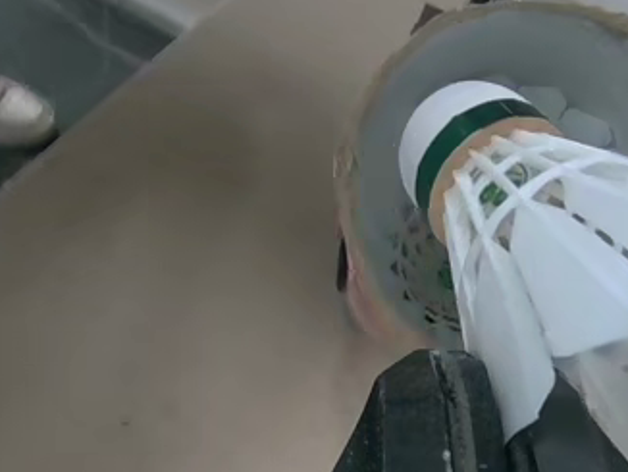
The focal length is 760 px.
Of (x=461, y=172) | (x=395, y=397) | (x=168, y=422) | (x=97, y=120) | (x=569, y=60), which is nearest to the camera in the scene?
(x=395, y=397)

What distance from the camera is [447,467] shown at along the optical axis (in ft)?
0.21

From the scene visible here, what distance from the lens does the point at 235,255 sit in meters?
0.26

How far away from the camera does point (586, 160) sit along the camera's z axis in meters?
0.10

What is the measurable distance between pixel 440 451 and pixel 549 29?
10.2 cm

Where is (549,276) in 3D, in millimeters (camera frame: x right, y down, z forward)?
(28, 5, 86)

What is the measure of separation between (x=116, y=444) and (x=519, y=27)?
0.15 m

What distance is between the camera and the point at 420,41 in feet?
0.46

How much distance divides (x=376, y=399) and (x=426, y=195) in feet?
0.19

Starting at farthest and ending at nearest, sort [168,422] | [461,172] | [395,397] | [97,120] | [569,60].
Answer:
[97,120], [168,422], [569,60], [461,172], [395,397]

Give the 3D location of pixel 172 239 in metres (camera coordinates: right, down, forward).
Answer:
(-0.046, 0.002, 0.255)

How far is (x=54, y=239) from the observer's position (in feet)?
0.80

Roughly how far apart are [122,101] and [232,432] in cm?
13.2

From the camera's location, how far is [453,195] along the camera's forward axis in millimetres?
115

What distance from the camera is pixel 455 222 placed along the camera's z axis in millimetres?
111

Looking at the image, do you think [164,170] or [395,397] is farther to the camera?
[164,170]

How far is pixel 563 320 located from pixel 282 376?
0.16 meters

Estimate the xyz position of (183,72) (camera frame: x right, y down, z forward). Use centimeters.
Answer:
(-4.9, -6.2, 30.2)

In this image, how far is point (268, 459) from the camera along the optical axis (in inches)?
8.60

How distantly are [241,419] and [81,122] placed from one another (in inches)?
4.83

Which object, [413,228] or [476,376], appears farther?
[413,228]

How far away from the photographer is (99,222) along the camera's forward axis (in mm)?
252

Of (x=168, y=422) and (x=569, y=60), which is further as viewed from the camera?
(x=168, y=422)
